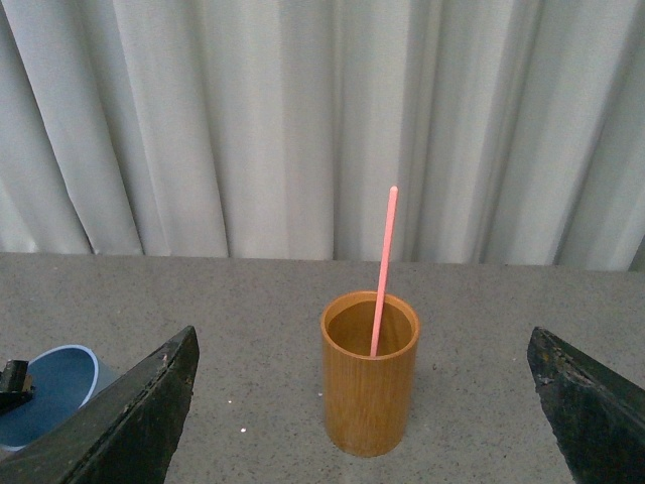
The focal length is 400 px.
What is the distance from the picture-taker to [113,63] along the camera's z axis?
1.749 feet

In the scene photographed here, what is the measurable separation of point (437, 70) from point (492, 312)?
0.335m

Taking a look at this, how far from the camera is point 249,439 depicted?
0.381 metres

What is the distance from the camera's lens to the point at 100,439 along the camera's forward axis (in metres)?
0.064

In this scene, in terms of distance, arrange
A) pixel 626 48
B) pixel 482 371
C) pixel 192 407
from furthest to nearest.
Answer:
pixel 626 48 > pixel 482 371 > pixel 192 407

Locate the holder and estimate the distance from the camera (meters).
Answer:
(370, 387), 0.312 meters

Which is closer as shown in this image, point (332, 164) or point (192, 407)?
point (192, 407)

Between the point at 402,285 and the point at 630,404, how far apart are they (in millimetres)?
520

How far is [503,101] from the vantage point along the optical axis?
528 millimetres

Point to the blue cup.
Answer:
(45, 394)

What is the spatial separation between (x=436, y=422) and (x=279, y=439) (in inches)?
6.08

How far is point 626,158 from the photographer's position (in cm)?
56.3

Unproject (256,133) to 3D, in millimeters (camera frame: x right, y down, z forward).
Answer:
(-92, -157, 555)

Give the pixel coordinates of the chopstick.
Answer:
(382, 266)

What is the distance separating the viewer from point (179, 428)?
3.54 inches

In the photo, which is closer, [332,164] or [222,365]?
[222,365]

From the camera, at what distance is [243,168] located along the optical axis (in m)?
0.595

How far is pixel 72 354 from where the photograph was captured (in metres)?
0.339

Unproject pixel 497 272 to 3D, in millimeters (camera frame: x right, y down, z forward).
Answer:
(268, 40, 616)

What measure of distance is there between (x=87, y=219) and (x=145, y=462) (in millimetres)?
637
